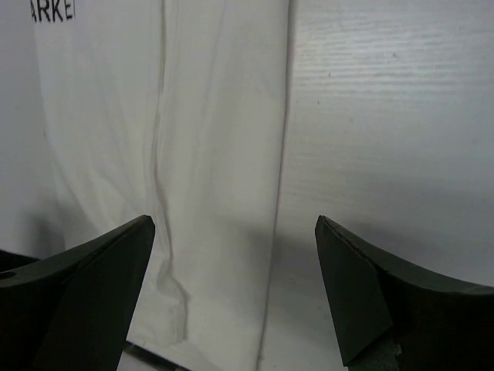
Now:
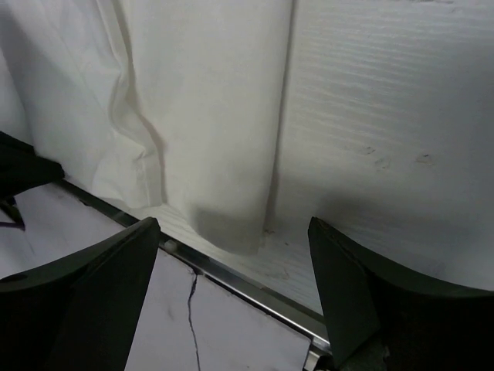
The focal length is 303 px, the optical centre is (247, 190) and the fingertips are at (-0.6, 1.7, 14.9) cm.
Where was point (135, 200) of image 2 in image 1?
[165, 339]
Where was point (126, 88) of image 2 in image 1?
[167, 264]
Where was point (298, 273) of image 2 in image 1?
out of view
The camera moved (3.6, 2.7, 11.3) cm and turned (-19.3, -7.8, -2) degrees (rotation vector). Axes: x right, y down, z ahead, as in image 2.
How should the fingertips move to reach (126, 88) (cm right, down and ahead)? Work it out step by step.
In image 1: (167, 264)
Lens distortion: small
Without the rotation = (167, 264) rotated by (19.3, 7.8, 2) degrees = (211, 158)
Parallax in x = 211 - 126 = 85 px
Pixels from centre = 211 - 247 = -36 px
Depth = (focal length × move right - pixels from centre × move ahead) / parallax = (303 × 3.6 - (-36) × 11.3) / 85 = (1090.8 - (-406.8)) / 85 = 1497.6 / 85 = 17.6 cm
Right of the camera = (x - centre x) × depth / focal length = (126 - 247) × 17.6 / 303 = -7.0 cm
Down from the camera = (y - centre y) × depth / focal length = (88 - 190) × 17.6 / 303 = -5.9 cm
Offset = (right, down, depth) - fingertips = (-7.0, -5.9, 17.6) - (-0.6, 1.7, 14.9) = (-6.4, -7.6, 2.7) cm
Is that point where the fingertips would close? no
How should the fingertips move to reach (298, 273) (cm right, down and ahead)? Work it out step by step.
In image 1: out of view, so can't triangulate
Depth by eye ≈ 16.7 cm
Right of the camera = (x - centre x) × depth / focal length = (298 - 247) × 16.7 / 303 = 2.8 cm
Down from the camera = (y - centre y) × depth / focal length = (273 - 190) × 16.7 / 303 = 4.6 cm
Offset = (right, down, depth) - fingertips = (2.8, 4.6, 16.7) - (-0.6, 1.7, 14.9) = (3.4, 2.9, 1.8) cm
Is that point where the fingertips would close? no
